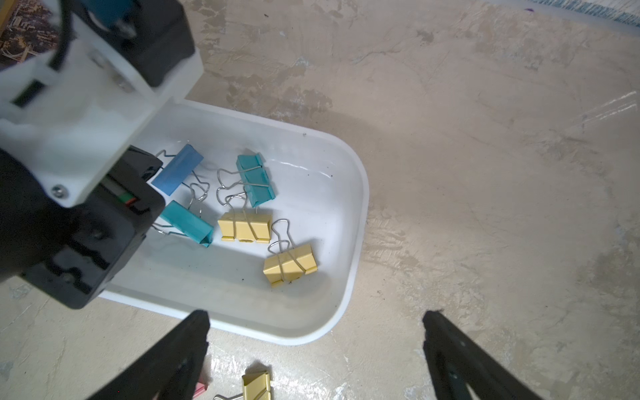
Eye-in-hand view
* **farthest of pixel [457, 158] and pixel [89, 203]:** pixel [457, 158]
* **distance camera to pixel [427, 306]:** 24 centimeters
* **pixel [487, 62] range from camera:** 29 centimeters
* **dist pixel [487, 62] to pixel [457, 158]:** 13 centimeters
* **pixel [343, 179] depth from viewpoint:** 24 centimeters
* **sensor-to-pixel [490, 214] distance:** 26 centimeters
